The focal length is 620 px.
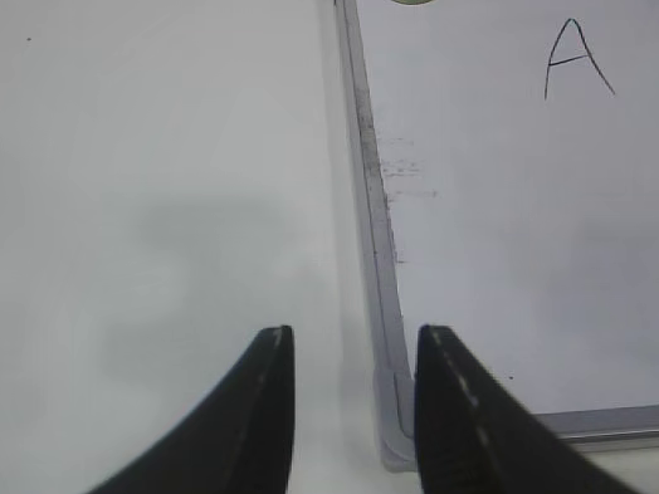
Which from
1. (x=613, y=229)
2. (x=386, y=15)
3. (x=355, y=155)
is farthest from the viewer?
(x=386, y=15)

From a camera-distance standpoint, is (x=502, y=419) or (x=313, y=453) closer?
(x=502, y=419)

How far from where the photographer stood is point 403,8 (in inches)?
20.72

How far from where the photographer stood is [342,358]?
0.350 m

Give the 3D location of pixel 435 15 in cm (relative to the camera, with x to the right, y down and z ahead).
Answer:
(9.1, -19.8, 51.8)

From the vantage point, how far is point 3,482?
1.045 feet

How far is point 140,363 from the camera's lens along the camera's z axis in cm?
35.3

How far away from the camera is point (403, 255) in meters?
0.382

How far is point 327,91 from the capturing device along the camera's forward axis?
0.481 m

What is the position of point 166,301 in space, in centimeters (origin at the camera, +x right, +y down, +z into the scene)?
(-9.7, 3.2, 37.6)

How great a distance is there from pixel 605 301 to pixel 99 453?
28.6 cm

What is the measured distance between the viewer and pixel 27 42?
1.749ft

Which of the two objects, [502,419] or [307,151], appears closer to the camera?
[502,419]

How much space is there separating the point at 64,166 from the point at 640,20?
0.467 metres

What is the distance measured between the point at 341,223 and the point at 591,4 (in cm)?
30.9

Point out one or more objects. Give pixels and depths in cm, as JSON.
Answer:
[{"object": "white table", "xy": [130, 177], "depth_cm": 43.5}]

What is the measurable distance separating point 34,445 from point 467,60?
15.41 inches

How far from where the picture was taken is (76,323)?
369 mm
